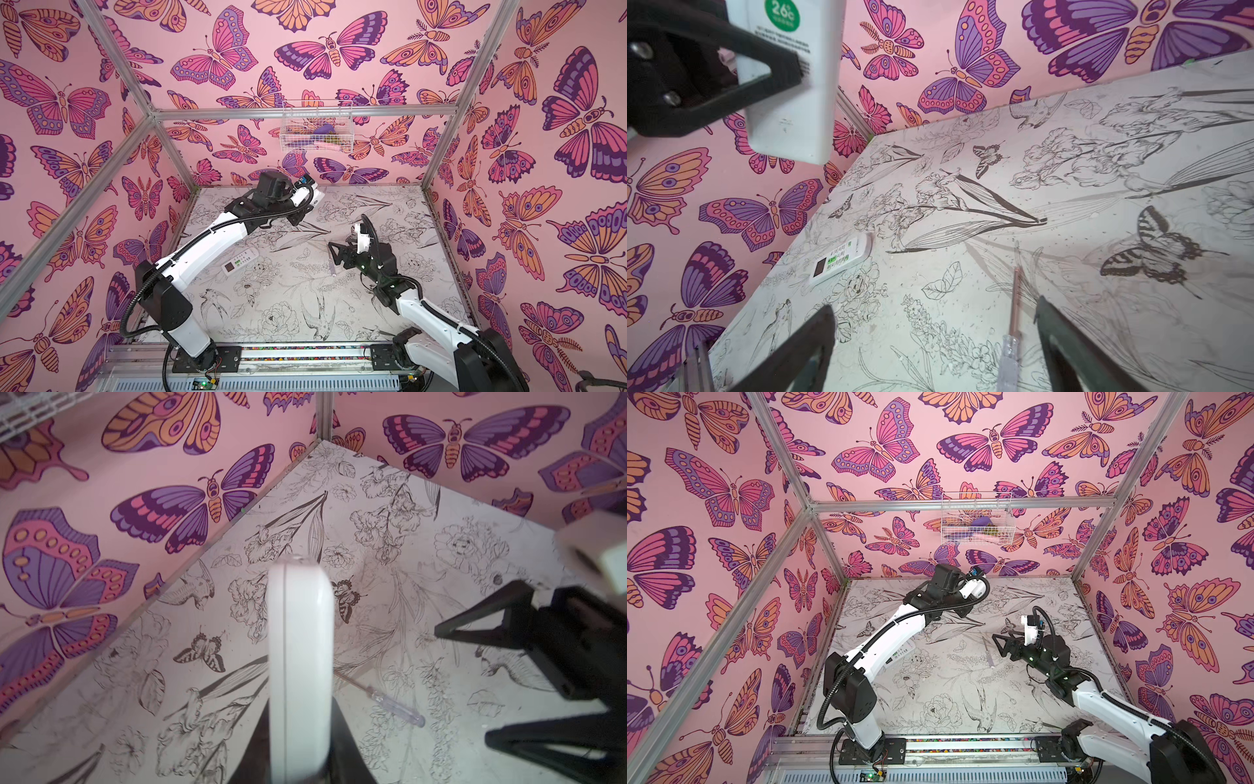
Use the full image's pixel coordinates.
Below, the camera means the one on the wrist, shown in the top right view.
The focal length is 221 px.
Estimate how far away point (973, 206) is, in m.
0.37
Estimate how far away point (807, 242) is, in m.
0.59
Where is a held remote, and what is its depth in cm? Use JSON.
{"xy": [786, 112], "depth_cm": 14.2}
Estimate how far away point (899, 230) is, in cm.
42.9
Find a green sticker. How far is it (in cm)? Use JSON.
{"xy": [782, 13], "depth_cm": 11.3}
